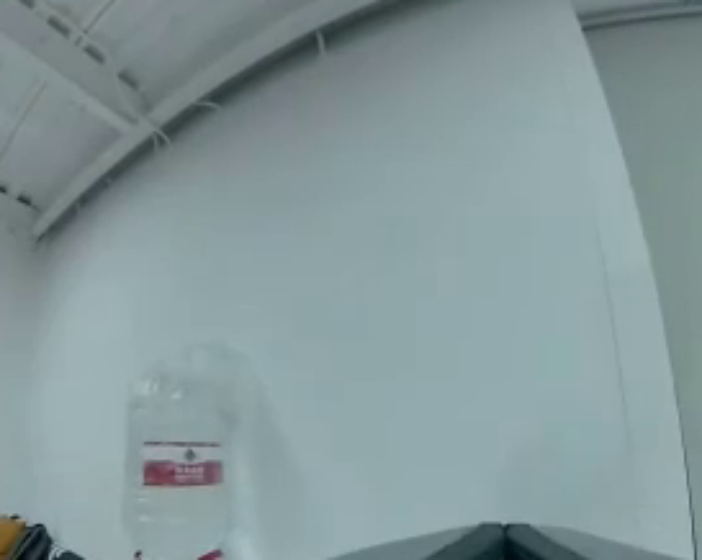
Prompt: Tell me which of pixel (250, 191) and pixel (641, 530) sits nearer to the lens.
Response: Pixel (641, 530).

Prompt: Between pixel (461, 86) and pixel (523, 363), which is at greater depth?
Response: Pixel (461, 86).

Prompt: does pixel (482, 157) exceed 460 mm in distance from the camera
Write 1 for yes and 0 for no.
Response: 1

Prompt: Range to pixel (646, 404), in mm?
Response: 511 mm.

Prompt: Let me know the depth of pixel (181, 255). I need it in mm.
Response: 1639 mm.

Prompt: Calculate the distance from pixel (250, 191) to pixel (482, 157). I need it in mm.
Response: 885 mm.

